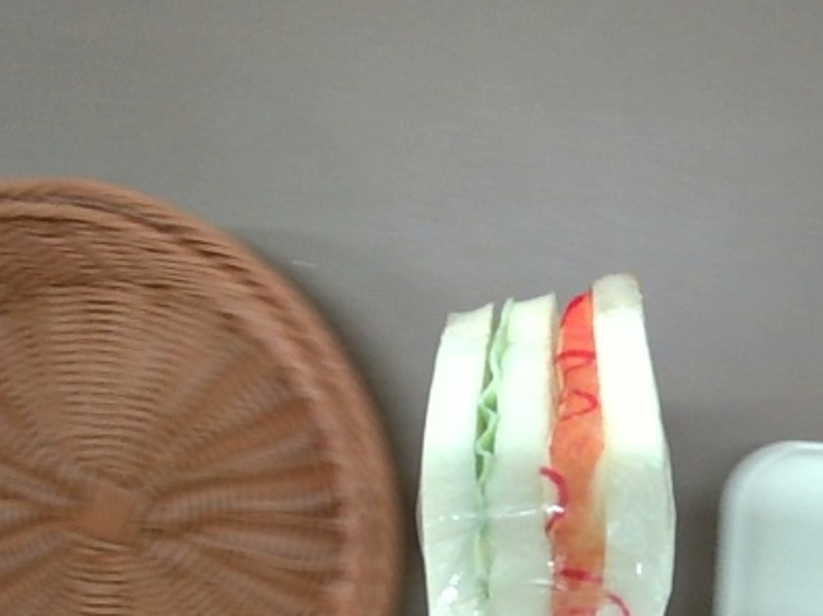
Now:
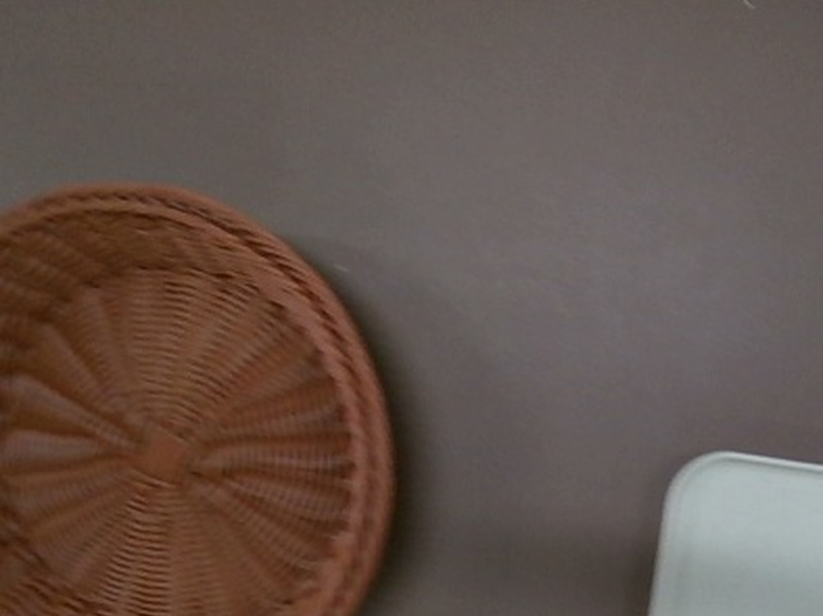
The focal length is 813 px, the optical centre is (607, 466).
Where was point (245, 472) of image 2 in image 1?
[213, 523]
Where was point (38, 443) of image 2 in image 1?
out of view
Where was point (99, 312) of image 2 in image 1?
[9, 345]
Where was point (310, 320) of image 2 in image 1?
[272, 331]
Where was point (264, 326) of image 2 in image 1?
[213, 344]
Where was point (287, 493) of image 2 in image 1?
[266, 543]
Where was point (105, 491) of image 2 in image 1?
[43, 562]
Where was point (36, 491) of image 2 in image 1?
out of view
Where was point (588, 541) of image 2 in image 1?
hidden
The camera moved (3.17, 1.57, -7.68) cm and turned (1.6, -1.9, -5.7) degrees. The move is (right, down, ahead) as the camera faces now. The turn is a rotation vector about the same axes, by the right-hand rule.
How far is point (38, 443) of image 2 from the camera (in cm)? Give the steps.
Same point in image 1: out of view, so can't triangulate
Depth by eye ~ 47.9 cm
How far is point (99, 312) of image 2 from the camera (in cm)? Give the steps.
Same point in image 1: (9, 345)
Lens distortion: small
Corrected for the turn = (9, 345) rotated by (-1.6, 1.9, 5.7) degrees = (65, 315)
Shift in x = 65 - 99 = -34 px
Pixels from centre = 65 - 607 = -542 px
Depth = (focal length * move right - pixels from centre * move ahead) / shift = (813 * 3.17 - (-542) * (-7.68)) / (-34) = (2577.21 - 4162.56) / (-34) = -1585.35 / (-34) = 46.6 cm
